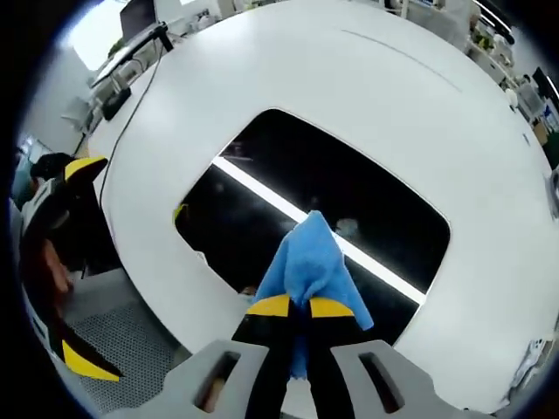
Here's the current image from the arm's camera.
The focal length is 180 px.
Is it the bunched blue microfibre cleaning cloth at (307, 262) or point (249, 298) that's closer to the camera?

It looks like the bunched blue microfibre cleaning cloth at (307, 262) is nearer.

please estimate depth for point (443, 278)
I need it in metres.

About 0.123 m.

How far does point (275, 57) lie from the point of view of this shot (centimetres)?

It's 21.1 cm away.

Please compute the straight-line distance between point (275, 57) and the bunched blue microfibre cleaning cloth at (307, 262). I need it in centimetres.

~29.4 cm

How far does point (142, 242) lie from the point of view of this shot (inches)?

It's about 6.0 in away.

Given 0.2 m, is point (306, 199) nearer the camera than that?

Yes

